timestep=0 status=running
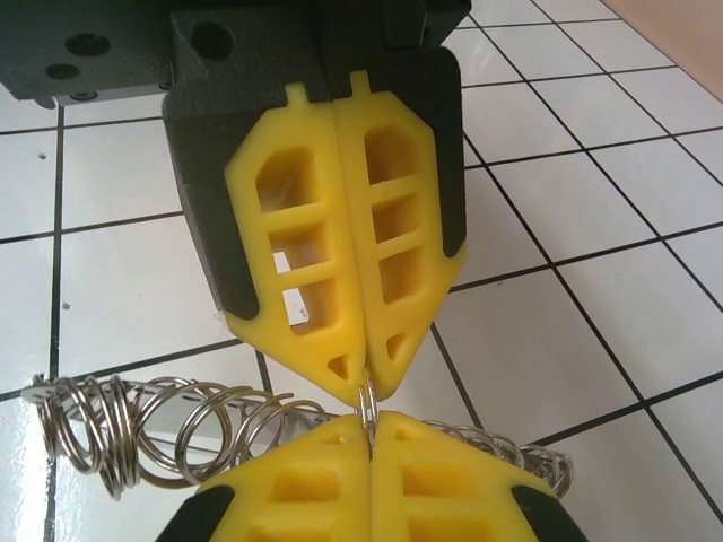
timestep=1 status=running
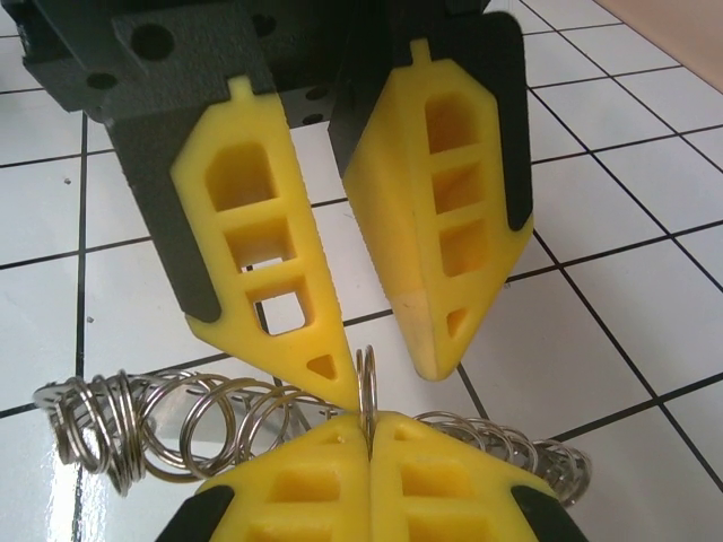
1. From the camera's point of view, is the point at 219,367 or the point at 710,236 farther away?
point at 710,236
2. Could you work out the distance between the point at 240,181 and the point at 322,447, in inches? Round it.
2
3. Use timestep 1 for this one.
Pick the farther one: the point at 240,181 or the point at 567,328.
point at 567,328
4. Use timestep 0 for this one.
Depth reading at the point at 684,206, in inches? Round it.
14
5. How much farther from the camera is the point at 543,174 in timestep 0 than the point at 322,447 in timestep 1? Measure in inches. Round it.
11
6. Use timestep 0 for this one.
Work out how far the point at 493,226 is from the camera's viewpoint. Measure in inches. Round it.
12
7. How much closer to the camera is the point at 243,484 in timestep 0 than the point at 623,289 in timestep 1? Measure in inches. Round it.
9
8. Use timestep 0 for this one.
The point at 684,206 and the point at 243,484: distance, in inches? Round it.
16
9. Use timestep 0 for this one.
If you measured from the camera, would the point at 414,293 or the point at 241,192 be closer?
point at 241,192
